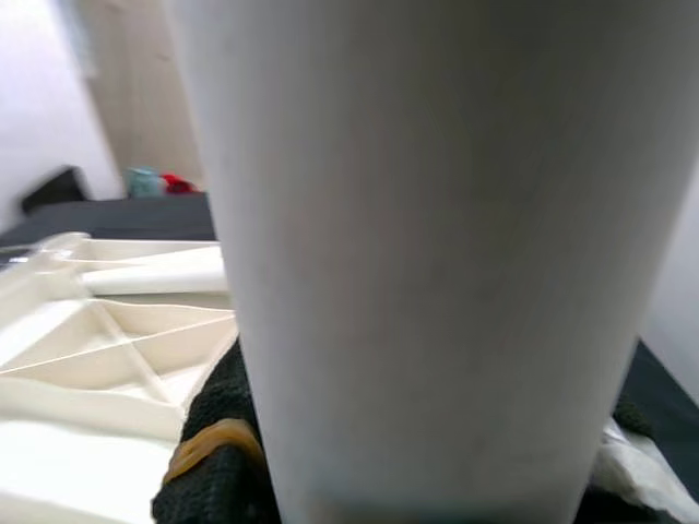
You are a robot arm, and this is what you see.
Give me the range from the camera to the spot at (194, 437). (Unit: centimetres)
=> 6.2 centimetres
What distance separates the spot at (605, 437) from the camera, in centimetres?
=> 6.2 centimetres
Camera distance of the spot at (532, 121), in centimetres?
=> 3.6 centimetres
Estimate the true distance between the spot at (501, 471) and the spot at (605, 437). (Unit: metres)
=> 0.018 metres
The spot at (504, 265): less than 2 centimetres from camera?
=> no
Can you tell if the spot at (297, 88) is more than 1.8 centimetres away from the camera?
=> yes
